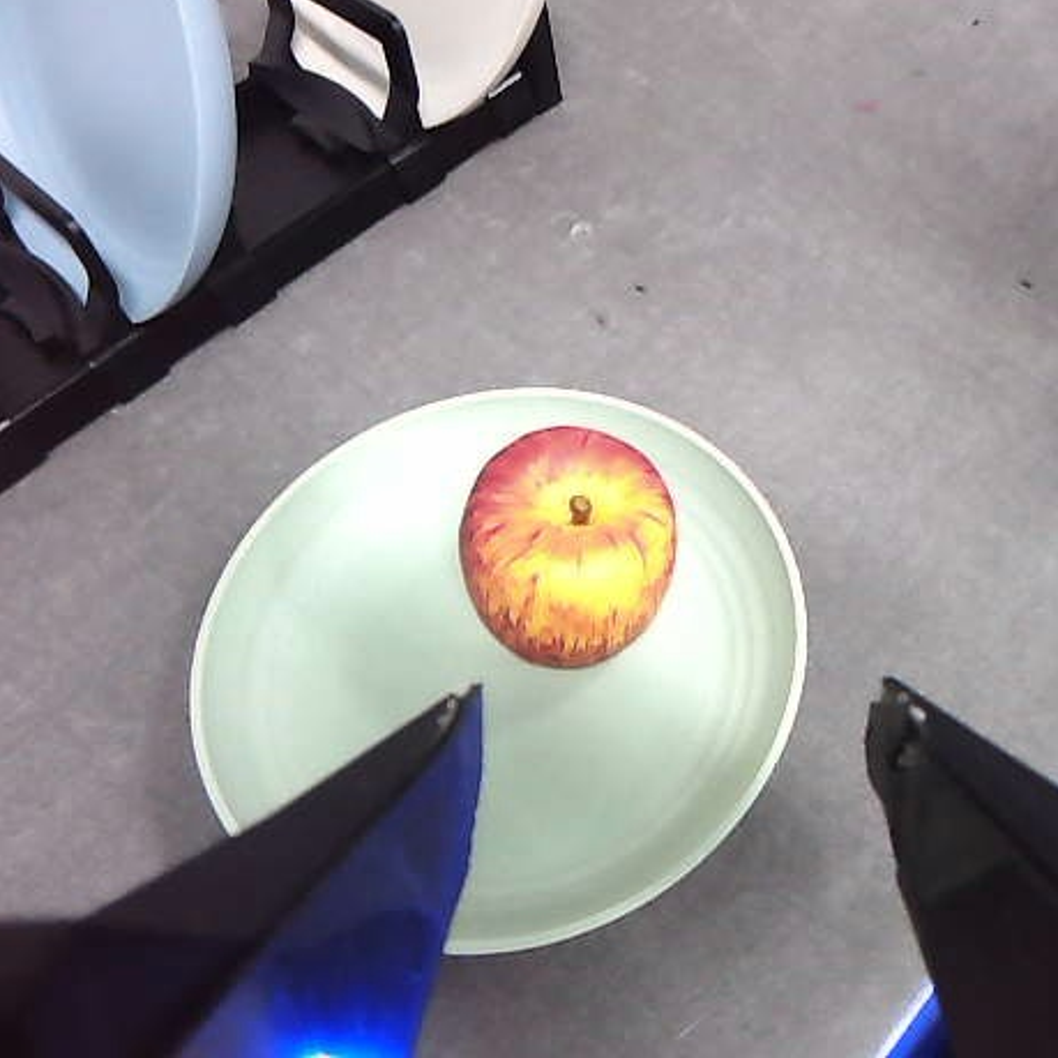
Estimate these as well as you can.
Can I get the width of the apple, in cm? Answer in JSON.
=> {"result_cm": 6.7}
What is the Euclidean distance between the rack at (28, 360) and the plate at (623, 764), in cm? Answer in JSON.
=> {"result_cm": 30.6}
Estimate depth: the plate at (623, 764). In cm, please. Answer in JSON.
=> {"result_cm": 33.9}
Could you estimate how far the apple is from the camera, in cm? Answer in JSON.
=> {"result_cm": 32.0}
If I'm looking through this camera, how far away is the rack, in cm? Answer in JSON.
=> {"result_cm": 43.7}
